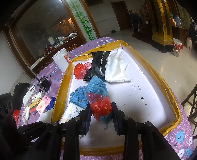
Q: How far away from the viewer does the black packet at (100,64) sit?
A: Estimated at 20.3 cm.
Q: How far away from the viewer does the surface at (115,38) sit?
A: Estimated at 270.1 cm.
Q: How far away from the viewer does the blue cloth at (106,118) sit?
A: Estimated at 9.9 cm.
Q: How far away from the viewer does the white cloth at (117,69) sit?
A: Estimated at 17.5 cm.
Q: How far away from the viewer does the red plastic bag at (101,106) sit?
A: Estimated at 9.5 cm.
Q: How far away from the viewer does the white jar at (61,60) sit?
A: Estimated at 31.9 cm.
